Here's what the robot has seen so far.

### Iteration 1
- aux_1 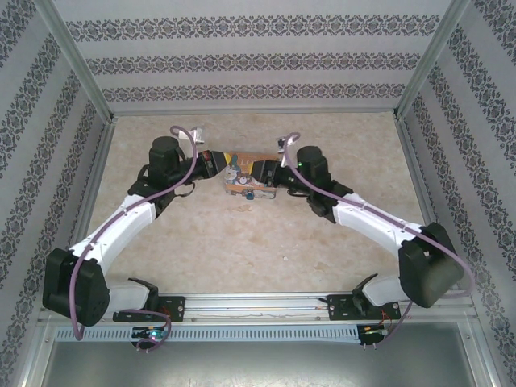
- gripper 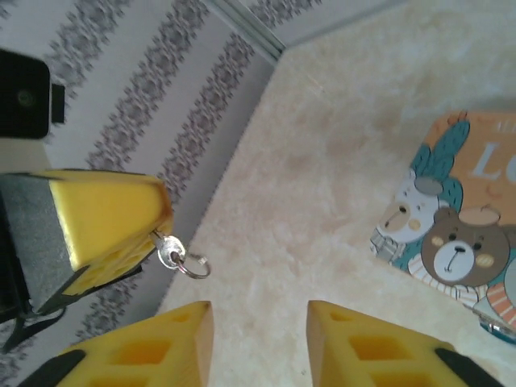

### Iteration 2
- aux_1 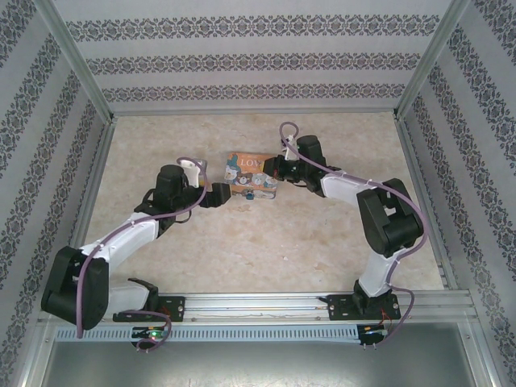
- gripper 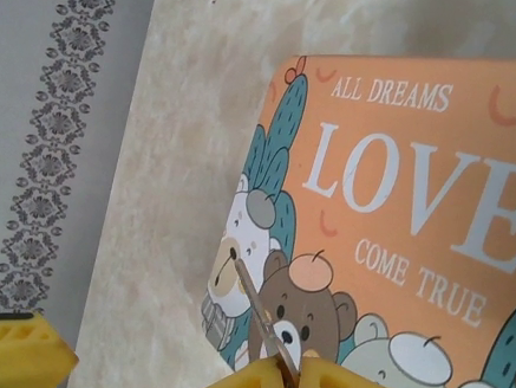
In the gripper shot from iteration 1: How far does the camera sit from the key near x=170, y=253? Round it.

13 centimeters

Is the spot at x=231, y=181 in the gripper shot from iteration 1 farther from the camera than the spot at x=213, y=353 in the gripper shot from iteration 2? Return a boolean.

true

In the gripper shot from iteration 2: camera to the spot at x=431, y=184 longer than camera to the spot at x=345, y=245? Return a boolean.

false

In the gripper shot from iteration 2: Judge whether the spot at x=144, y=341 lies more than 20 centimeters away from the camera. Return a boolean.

true

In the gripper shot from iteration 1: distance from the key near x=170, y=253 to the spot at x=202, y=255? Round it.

48 centimeters

